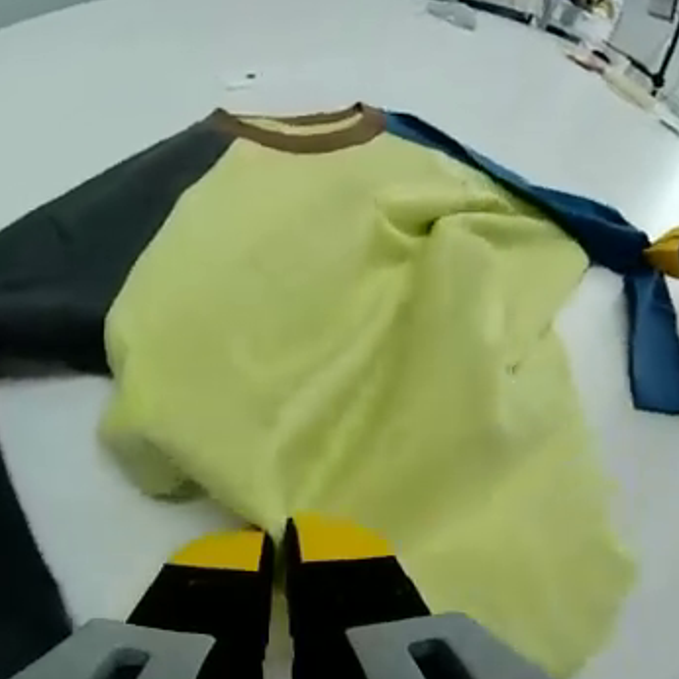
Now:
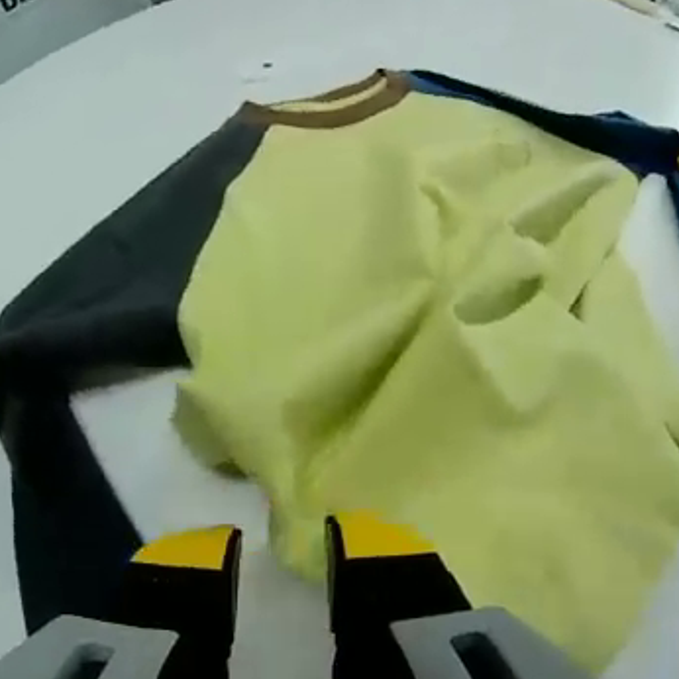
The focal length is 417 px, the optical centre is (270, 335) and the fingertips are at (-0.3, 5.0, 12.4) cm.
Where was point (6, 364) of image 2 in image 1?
out of view
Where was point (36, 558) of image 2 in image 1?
out of view
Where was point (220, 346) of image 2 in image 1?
[148, 360]
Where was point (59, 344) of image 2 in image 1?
out of view
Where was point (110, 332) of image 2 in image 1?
[38, 324]
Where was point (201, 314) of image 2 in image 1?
[129, 325]
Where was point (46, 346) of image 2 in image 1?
out of view
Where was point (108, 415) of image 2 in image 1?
[21, 410]
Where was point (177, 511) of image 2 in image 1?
[86, 524]
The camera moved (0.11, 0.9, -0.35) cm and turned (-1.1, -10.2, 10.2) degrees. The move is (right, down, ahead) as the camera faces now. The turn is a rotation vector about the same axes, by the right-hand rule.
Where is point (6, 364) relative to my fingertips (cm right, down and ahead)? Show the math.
In image 1: out of view, so can't triangulate
Depth ≈ 16.4 cm
Right of the camera ≈ -12.1 cm
Down from the camera ≈ 1.3 cm
Offset = (right, down, depth) - fingertips = (-12.1, 1.3, 16.4) - (-0.3, 5.0, 12.4) = (-11.8, -3.7, 4.0) cm
Would closing now pinch that exact spot? no
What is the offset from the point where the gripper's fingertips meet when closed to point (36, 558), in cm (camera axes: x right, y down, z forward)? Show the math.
In image 1: out of view, so can't triangulate
Depth ≈ 14.4 cm
Right of the camera ≈ -10.4 cm
Down from the camera ≈ 9.9 cm
Offset = (right, down, depth) - fingertips = (-10.4, 9.9, 14.4) - (-0.3, 5.0, 12.4) = (-10.1, 4.9, 2.0) cm
Would closing now pinch that exact spot? no
